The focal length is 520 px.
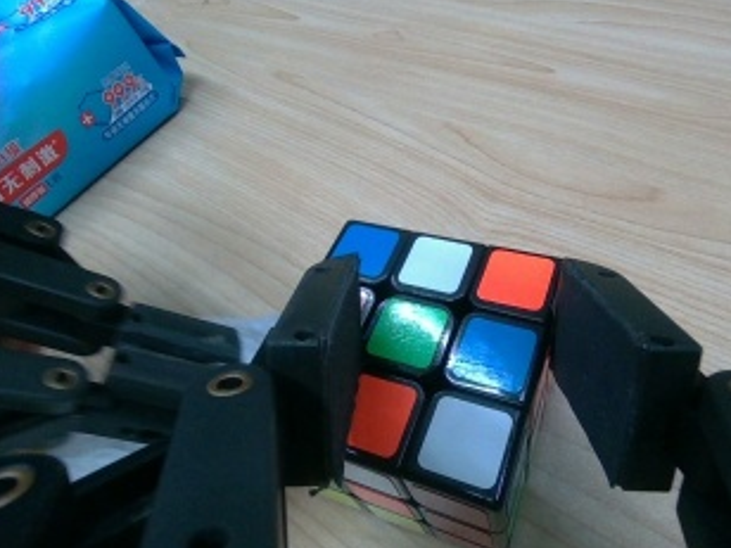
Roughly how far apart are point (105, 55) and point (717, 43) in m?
0.29

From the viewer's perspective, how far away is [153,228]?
0.24m

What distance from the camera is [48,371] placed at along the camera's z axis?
0.11 metres

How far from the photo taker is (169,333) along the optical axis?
10.7 cm

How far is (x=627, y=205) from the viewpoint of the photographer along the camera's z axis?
0.608ft

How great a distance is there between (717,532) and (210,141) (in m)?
0.27

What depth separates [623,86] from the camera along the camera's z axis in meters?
0.23

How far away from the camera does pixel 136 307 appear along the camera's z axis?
10.8 cm

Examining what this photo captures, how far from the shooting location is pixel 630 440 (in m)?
0.07

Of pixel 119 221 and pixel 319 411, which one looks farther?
pixel 119 221

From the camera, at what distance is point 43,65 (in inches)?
9.14

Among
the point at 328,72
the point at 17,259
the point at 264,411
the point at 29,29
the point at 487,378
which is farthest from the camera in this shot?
the point at 328,72

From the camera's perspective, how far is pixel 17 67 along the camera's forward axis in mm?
227

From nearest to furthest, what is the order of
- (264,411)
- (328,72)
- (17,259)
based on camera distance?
(264,411) → (17,259) → (328,72)

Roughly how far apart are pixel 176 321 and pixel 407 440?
0.06 m

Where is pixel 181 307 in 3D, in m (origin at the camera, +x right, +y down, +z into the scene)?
(-0.070, 0.013, 0.205)

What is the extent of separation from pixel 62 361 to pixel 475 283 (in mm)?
84

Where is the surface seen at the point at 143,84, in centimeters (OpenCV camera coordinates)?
(-11.2, -9.6, 27.1)

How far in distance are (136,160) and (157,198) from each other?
39 mm

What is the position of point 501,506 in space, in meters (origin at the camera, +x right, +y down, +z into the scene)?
(0.021, 0.035, 0.075)

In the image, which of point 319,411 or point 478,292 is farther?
point 478,292

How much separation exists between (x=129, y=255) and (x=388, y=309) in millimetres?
171
